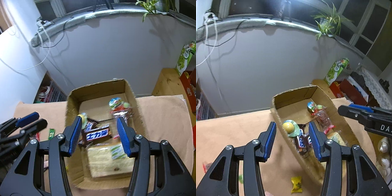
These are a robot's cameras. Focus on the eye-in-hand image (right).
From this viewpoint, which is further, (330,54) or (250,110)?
(250,110)

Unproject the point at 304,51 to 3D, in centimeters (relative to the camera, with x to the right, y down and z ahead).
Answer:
(7.5, -31.9, 58.0)

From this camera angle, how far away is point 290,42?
492 millimetres

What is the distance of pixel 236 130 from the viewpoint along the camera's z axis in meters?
0.194

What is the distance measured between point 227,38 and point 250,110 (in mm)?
729

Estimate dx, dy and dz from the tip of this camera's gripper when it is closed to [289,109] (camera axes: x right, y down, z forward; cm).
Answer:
(-1.1, -0.3, 14.7)

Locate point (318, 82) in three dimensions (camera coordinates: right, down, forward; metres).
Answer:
(0.232, -0.151, 0.869)

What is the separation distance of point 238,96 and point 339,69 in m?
0.903

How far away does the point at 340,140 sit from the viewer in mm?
219

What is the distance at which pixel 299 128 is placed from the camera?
9.09 inches

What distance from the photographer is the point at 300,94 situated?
0.285m

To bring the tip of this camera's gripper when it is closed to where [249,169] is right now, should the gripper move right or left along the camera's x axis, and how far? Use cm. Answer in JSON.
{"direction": "left", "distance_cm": 2.8}

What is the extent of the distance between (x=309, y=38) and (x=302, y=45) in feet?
0.221

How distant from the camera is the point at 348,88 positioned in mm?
709

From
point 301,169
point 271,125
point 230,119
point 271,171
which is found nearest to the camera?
point 271,125

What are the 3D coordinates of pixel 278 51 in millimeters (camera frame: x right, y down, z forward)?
(-96, -284, 515)

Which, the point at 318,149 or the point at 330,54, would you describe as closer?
the point at 318,149

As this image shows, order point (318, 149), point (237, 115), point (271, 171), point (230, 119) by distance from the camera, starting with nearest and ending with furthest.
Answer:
point (318, 149) → point (271, 171) → point (230, 119) → point (237, 115)

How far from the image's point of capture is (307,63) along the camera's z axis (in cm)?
68.4

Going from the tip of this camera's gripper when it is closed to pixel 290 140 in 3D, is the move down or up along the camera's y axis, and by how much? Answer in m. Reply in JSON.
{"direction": "down", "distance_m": 0.043}

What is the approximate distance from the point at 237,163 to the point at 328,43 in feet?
2.484

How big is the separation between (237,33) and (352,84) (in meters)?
0.986

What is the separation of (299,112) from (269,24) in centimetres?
45.0

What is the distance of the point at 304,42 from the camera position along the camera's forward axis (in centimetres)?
52.0

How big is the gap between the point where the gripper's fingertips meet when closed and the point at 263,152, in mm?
67

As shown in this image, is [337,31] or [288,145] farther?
[337,31]

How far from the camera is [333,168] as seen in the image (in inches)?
1.72
